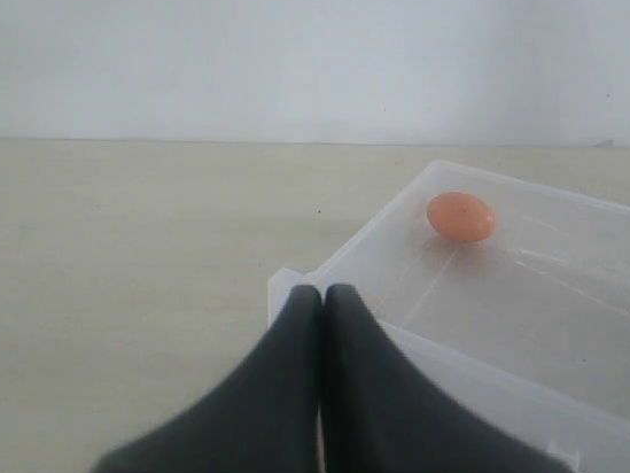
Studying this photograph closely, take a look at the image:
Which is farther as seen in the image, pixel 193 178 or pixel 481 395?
pixel 193 178

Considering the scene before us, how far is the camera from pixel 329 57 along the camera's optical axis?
63.2cm

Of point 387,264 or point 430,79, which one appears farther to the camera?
point 430,79

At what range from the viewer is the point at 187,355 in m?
0.391

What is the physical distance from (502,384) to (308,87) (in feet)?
1.515

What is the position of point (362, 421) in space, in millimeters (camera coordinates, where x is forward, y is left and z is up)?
(67, -5, -21)

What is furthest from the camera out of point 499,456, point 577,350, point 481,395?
point 577,350

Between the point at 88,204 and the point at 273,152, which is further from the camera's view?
the point at 273,152

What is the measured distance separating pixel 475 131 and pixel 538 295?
30.2 cm

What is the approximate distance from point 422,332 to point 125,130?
47.1 centimetres

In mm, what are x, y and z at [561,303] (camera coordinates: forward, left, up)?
(425, -184, -50)

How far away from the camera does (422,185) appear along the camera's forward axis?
18.59 inches

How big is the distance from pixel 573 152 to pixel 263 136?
14.72 inches

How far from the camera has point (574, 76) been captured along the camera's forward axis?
0.627 metres

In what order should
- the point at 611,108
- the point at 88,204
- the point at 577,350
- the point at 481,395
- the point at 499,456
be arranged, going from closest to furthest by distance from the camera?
the point at 499,456, the point at 481,395, the point at 577,350, the point at 88,204, the point at 611,108

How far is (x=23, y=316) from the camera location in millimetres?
424

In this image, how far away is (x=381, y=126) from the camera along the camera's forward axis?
0.681 metres

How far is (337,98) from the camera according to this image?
660 mm

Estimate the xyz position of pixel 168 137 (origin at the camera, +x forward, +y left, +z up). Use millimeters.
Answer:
(699, 182, 123)

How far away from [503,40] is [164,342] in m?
0.472

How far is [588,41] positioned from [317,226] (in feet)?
1.205

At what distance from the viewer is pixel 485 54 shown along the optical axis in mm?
620

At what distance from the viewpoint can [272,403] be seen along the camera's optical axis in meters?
0.071
